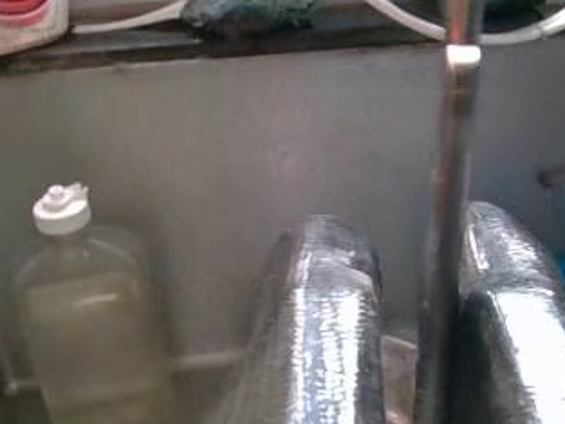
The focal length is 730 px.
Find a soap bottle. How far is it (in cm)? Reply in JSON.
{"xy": [87, 302], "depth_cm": 39.9}
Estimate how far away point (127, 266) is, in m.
0.407
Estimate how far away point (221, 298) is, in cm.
48.0
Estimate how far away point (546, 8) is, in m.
0.433
